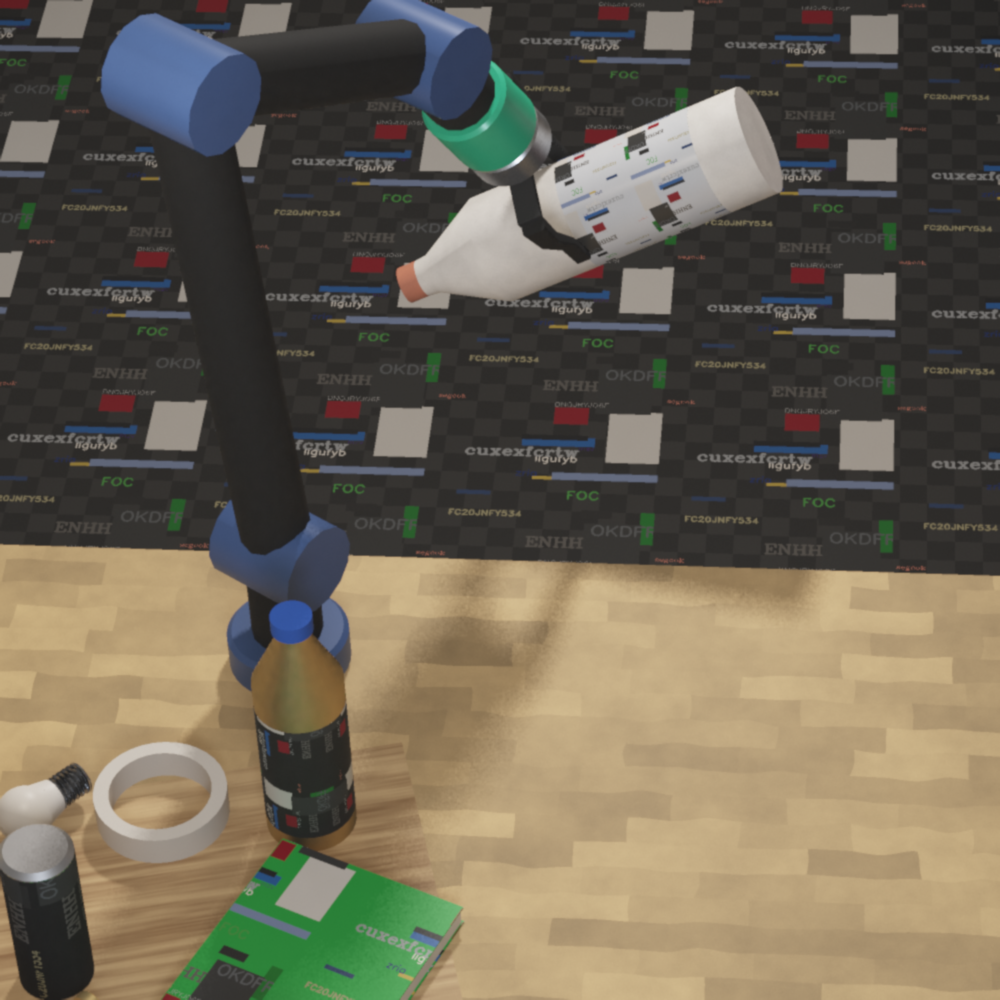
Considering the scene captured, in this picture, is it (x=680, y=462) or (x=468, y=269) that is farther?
(x=680, y=462)

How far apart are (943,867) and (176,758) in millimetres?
569

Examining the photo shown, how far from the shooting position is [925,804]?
2.749 meters

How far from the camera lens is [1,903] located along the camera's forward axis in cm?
271.0

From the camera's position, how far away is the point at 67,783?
275.3cm

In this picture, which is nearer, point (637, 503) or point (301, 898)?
point (301, 898)

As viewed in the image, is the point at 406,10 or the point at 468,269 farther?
the point at 468,269

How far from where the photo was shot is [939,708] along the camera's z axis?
282.0 cm

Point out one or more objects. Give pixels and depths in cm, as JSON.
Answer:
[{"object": "can", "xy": [46, 912], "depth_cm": 257.3}, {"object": "bottle", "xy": [607, 202], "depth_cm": 290.2}]

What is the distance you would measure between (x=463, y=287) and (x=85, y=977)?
656 millimetres

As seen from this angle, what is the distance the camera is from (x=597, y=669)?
2.863 m

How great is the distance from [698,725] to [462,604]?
0.224 meters

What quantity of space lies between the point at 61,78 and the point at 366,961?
7.043ft

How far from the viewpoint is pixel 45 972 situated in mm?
2615

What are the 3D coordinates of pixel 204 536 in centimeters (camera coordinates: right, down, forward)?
(-31.1, 3.8, 395.7)

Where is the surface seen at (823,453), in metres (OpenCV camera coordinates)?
(0.346, -0.050, 4.017)

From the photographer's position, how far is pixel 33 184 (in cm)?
441.2

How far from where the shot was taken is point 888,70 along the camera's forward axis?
4516mm
